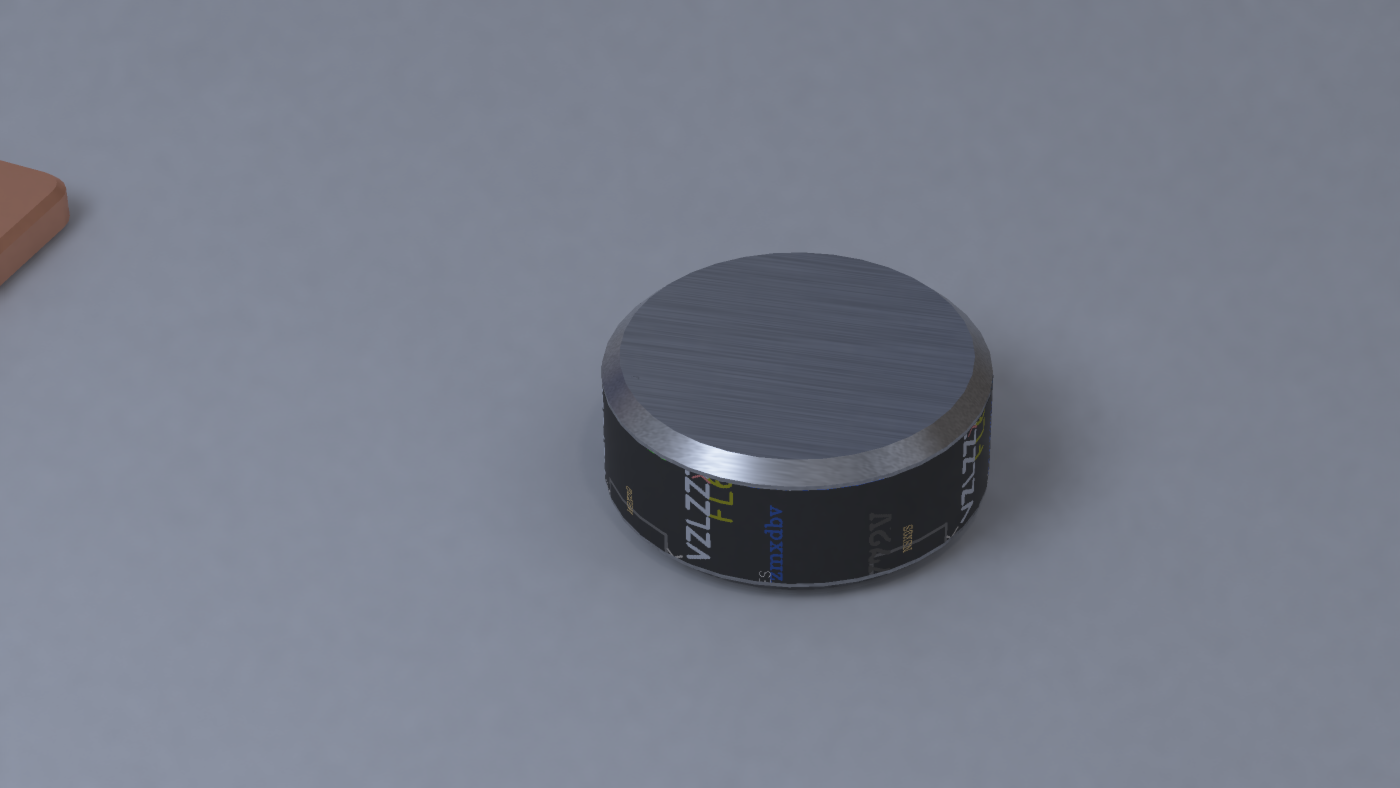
[INFO] the can at pixel (797,420) z distance from camera: 0.80 m
[INFO] the point at (974,403) distance from lens: 0.81 m
[INFO] the point at (1354,716) depth estimate: 0.77 m
